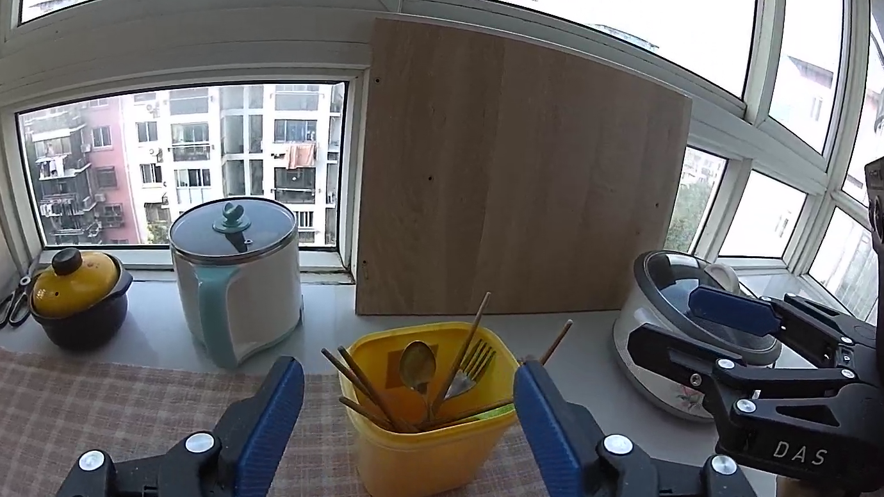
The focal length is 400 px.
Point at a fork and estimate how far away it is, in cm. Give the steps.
Pixel: (476, 361)
Endpoints: (455, 396), (487, 343)
Apparent size = √((487 − 455)² + (396 − 343)²) = 62 px
True size ≈ 5.9 cm
Depth = focal length × true size ÷ apparent size = 400 × 5.9 ÷ 62 = 38.1 cm
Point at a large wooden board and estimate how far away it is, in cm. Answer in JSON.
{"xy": [519, 170], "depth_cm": 52.3}
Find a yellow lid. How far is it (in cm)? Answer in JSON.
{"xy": [78, 280], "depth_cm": 39.2}
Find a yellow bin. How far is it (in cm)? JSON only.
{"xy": [398, 468], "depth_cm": 27.8}
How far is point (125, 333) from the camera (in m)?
0.456
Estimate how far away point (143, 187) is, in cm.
55.7
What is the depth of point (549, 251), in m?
0.582
